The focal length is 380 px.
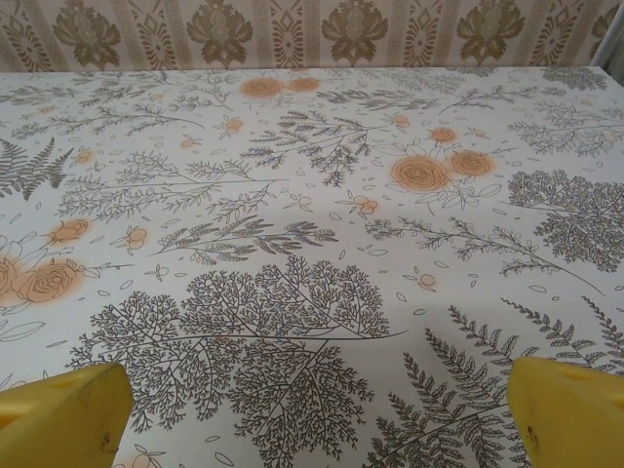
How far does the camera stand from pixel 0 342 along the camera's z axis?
18.8 cm

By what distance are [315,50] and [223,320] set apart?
1.087ft

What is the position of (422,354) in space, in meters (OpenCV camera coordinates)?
(0.052, 0.058, 0.181)

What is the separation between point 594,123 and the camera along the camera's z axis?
31.5 cm

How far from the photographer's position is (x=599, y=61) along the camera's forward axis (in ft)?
1.356

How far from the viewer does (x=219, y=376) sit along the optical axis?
175 millimetres

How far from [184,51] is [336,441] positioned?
41.4cm

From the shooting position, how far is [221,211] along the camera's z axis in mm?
249

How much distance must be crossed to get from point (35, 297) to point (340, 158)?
211mm

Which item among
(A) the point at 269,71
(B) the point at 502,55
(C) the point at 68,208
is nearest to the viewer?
(C) the point at 68,208

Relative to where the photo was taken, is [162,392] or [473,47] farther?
[473,47]

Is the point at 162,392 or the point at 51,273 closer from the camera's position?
the point at 162,392

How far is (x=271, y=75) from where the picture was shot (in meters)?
0.379

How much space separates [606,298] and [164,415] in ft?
0.750

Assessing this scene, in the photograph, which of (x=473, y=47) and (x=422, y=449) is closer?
(x=422, y=449)

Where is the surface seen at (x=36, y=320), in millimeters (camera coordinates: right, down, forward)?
(-145, 45, 196)

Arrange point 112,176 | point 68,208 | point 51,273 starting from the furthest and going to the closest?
point 112,176 > point 68,208 > point 51,273

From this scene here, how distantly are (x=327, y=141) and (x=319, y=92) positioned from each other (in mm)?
81

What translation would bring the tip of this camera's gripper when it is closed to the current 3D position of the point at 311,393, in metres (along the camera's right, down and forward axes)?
(-0.003, 0.036, 0.077)

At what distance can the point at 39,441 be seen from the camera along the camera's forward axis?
64 mm

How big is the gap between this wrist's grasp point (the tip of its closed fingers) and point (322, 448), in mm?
81

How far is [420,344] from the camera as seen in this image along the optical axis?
18.5cm

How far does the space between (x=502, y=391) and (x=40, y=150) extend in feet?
1.166

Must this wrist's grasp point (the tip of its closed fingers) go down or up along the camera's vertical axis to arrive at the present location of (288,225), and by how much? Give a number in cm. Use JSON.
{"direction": "up", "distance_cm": 4.1}

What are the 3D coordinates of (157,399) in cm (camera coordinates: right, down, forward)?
(-7.0, 7.4, 16.9)

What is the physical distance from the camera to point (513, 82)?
36.4cm

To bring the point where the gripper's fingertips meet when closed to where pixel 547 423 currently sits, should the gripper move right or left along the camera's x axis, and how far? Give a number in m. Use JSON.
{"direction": "right", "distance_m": 0.048}
